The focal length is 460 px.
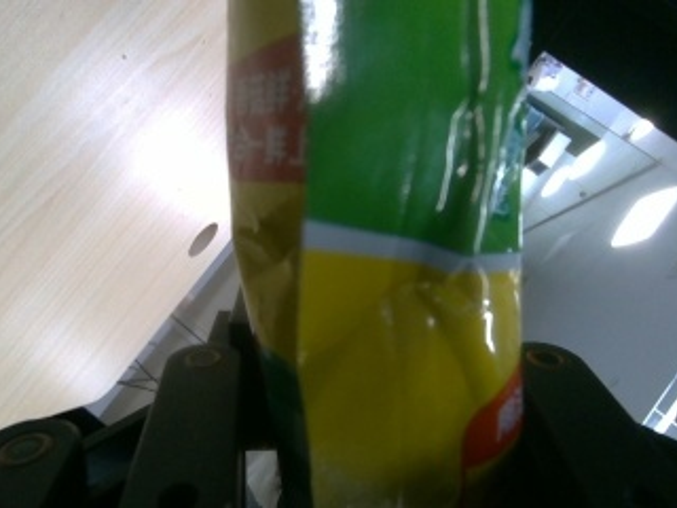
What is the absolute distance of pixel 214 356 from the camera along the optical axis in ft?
0.253

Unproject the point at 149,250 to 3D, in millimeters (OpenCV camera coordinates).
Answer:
(-206, -3, 484)

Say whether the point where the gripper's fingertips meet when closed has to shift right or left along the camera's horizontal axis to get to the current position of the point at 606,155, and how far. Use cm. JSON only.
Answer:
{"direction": "right", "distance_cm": 210.7}

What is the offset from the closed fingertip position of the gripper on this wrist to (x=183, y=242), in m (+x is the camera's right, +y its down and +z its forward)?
(-0.192, -0.021, 0.440)

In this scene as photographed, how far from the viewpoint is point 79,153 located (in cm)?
29.1

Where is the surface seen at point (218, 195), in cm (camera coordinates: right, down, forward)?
(-14.7, -7.1, 55.4)

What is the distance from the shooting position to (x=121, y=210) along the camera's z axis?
1.257 feet

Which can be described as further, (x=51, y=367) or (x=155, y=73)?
(x=51, y=367)

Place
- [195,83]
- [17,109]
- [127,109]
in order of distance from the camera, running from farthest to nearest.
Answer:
1. [195,83]
2. [127,109]
3. [17,109]

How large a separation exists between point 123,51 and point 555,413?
0.292m

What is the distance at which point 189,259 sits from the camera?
616mm

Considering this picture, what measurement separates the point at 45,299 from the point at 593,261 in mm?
3782

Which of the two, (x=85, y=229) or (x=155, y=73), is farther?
(x=85, y=229)

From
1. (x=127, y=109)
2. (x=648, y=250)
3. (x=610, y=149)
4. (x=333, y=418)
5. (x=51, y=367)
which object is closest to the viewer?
(x=333, y=418)

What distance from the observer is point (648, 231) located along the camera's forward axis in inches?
129.35

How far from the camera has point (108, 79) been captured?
27.0cm

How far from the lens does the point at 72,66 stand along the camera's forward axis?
241mm

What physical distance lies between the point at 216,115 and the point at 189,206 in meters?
0.122

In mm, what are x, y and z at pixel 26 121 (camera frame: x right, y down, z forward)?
(-171, -72, 238)

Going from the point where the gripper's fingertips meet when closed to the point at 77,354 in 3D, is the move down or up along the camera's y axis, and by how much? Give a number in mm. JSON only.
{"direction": "down", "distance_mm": 109}

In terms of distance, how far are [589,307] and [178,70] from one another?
356.0cm

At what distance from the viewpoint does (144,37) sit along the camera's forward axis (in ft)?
0.893

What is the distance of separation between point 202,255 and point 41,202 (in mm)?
355

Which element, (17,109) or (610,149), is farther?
(610,149)

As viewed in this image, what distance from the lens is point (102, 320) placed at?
50.1 cm

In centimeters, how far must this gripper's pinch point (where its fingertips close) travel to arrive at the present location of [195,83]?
30.0

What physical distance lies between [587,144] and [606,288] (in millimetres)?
1224
